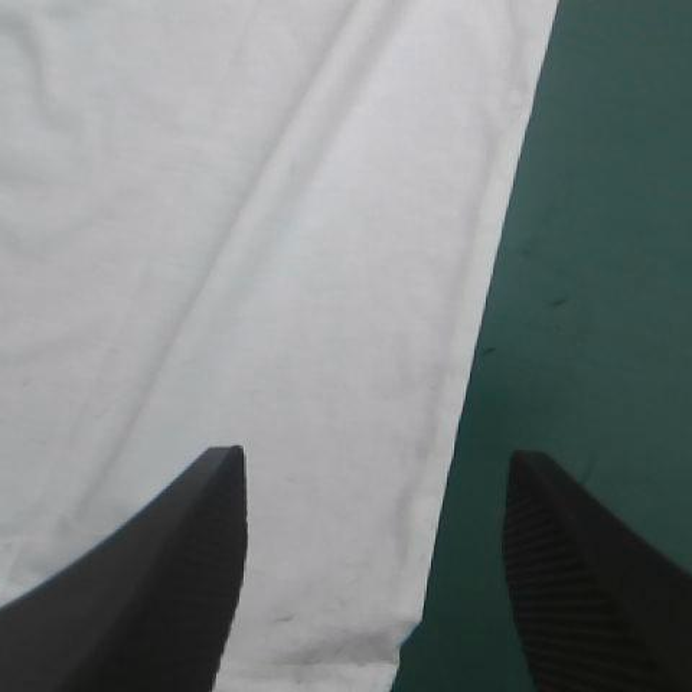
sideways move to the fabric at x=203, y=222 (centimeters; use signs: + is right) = -6.6
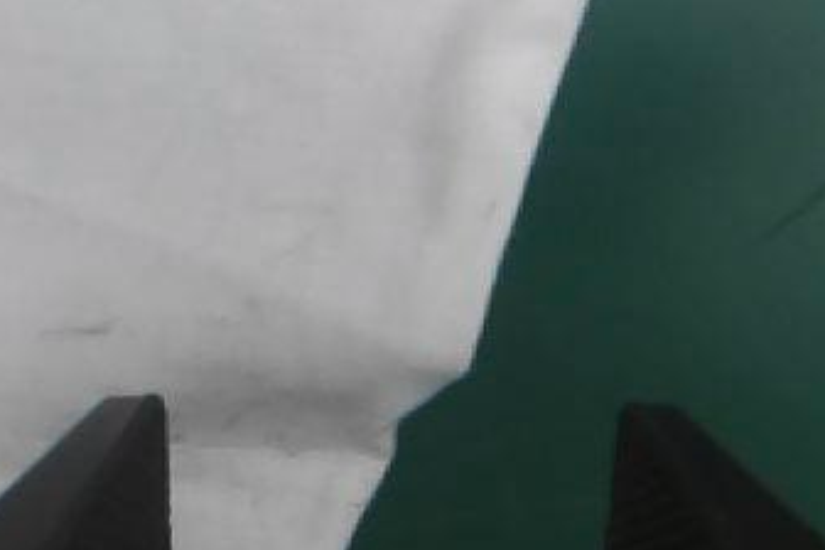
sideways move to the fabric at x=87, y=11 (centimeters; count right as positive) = -3.9
